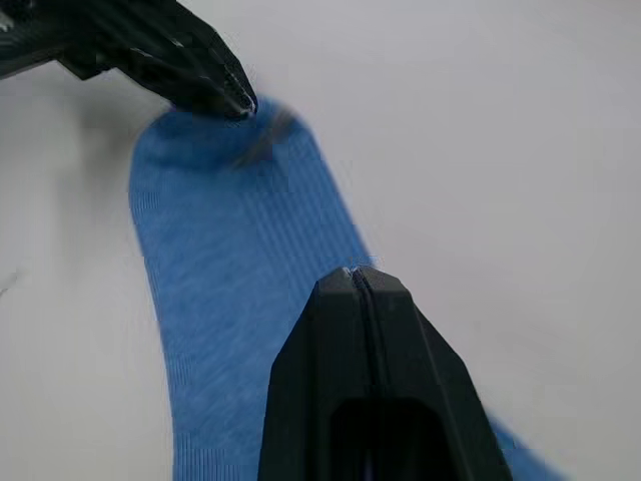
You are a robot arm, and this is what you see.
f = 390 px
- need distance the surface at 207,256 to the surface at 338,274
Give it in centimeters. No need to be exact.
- 7 cm
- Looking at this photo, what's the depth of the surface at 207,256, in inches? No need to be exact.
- 6 in
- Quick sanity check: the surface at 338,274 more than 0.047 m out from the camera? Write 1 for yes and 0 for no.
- 1
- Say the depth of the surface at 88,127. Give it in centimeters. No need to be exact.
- 19 cm
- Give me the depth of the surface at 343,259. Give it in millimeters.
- 139 mm
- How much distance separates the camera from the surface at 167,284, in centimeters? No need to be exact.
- 13 cm
